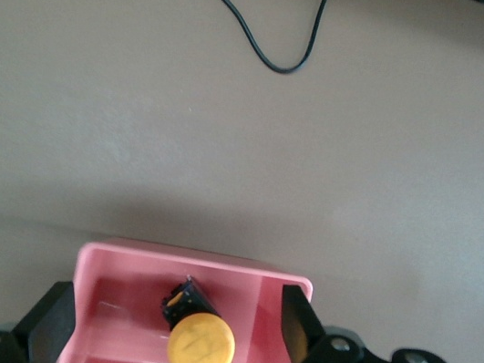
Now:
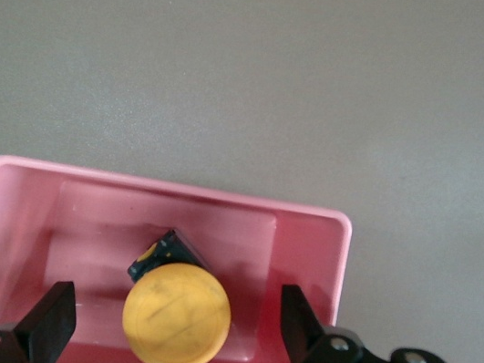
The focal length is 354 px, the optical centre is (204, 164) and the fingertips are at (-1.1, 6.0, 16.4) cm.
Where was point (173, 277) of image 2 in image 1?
[200, 322]
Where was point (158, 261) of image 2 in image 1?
[183, 306]
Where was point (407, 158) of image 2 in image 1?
[360, 222]
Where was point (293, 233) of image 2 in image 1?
[274, 285]
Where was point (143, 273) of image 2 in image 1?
[176, 316]
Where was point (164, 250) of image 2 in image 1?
[187, 298]
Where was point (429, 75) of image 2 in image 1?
[377, 161]
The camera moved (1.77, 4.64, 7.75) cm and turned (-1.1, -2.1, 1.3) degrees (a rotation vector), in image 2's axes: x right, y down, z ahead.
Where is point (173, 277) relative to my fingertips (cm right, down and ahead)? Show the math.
Same point in image 1: (200, 322)
Lens distortion: small
With the camera's turn undone = (200, 322) rotated by (1.1, 2.1, -1.3) degrees = (216, 314)
Disparity in x = 216 - 173 = 43 px
Pixels from centre = 216 - 204 = 12 px
Depth = (focal length * move right - pixels from centre * move ahead) / disparity = (354 * 1.77 - 12 * 7.75) / 43 = (626.58 - 93) / 43 = 533.58 / 43 = 12.4 cm
Right of the camera = (x - centre x) * depth / focal length = (173 - 204) * 12.4 / 354 = -1.1 cm
Down from the camera = (y - centre y) * depth / focal length = (277 - 164) * 12.4 / 354 = 4.0 cm
Offset = (right, down, depth) - fingertips = (-1.1, 4.0, 12.4) - (-1.1, 6.0, 16.4) = (0.0, -2.0, -4.0) cm
Would the fingertips close on that exact spot? no
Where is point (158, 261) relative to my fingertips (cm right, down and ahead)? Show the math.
Same point in image 1: (183, 306)
Lens distortion: small
With the camera's turn undone = (183, 306) rotated by (1.1, 2.1, -1.3) degrees = (199, 298)
Disparity in x = 199 - 158 = 41 px
Pixels from centre = 199 - 204 = -5 px
Depth = (focal length * move right - pixels from centre * move ahead) / disparity = (354 * 1.77 - (-5) * 7.75) / 41 = (626.58 - (-38.75)) / 41 = 665.33 / 41 = 16.2 cm
Right of the camera = (x - centre x) * depth / focal length = (158 - 204) * 16.2 / 354 = -2.1 cm
Down from the camera = (y - centre y) * depth / focal length = (261 - 164) * 16.2 / 354 = 4.4 cm
Offset = (right, down, depth) - fingertips = (-2.1, 4.4, 16.2) - (-1.1, 6.0, 16.4) = (-1.0, -1.6, -0.2) cm
Would the fingertips close on that exact spot? maybe
